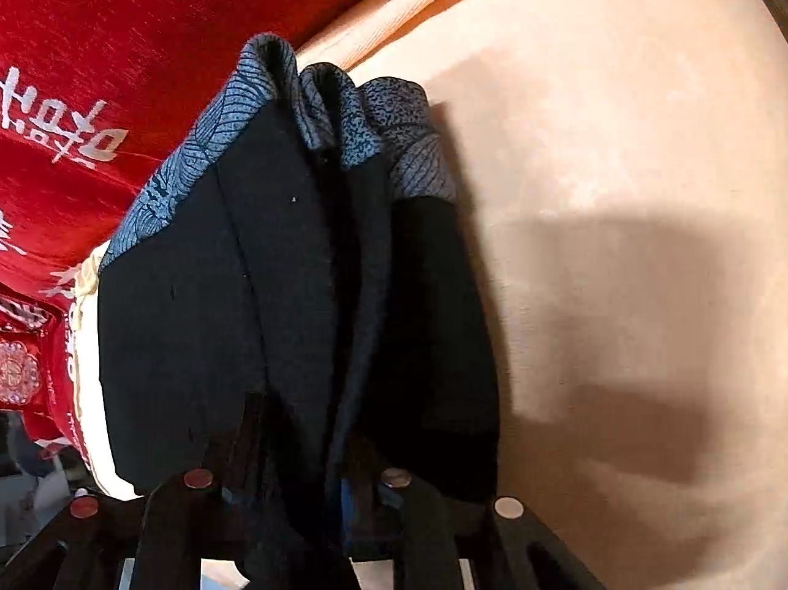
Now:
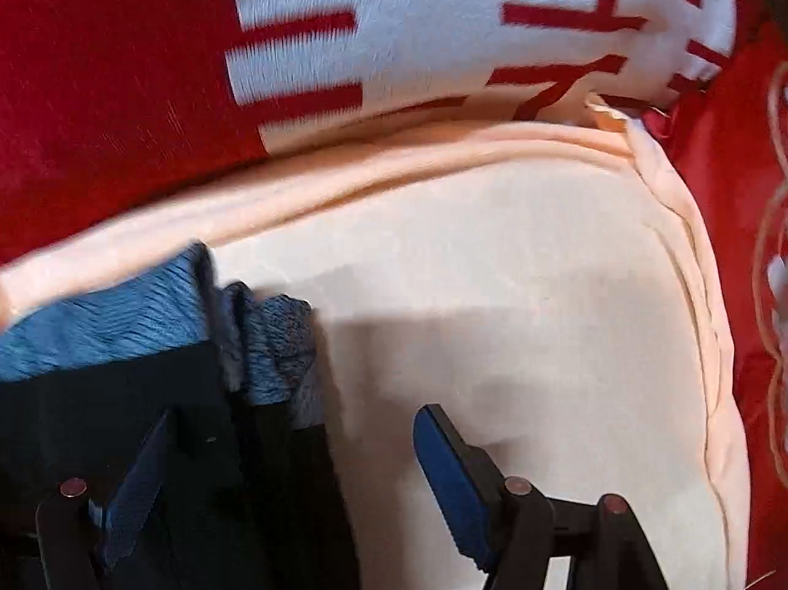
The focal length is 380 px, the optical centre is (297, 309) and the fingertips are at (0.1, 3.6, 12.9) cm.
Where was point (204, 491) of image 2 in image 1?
[289, 262]
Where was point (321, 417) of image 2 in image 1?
[437, 191]
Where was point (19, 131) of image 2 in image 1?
[120, 32]
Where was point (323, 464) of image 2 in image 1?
[442, 245]
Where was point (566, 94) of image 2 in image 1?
out of view
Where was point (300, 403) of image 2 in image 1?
[406, 169]
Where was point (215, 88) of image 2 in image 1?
out of view
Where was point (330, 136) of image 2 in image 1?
out of view
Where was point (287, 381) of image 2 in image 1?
[386, 145]
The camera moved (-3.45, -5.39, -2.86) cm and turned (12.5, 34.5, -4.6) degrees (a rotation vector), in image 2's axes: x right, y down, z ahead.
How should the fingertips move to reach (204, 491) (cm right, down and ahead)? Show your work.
Match in image 1: (289, 262)
Lens distortion: noticeable, but triangulation still works here
Corrected for the turn = (289, 262) rotated by (-12.5, -34.5, 4.6) degrees = (25, 335)
Disparity in x = 25 - 204 = -179 px
Pixels from centre = 25 - 297 = -272 px
Depth = (focal length * move right - pixels from centre * move ahead) / disparity = (380 * (-3.45) - (-272) * (-2.86)) / (-179) = (-1311 - 777.92) / (-179) = -2088.92 / (-179) = 11.7 cm
Right of the camera ≈ -3.2 cm
Down from the camera ≈ 6.2 cm
From the fingertips = (right, down, depth) - fingertips = (-3.2, 6.2, 11.7) - (0.1, 3.6, 12.9) = (-3.3, 2.6, -1.2) cm
Is that point where the fingertips would close? no
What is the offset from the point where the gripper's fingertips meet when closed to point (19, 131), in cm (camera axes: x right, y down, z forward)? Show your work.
Match in image 1: (120, 32)
Lens distortion: too large to triangulate
Depth ≈ 13.9 cm
Right of the camera ≈ -14.2 cm
Down from the camera ≈ -9.1 cm
From the fingertips = (right, down, depth) - fingertips = (-14.2, -9.1, 13.9) - (0.1, 3.6, 12.9) = (-14.3, -12.7, 1.0) cm
Is that point where the fingertips would close? no
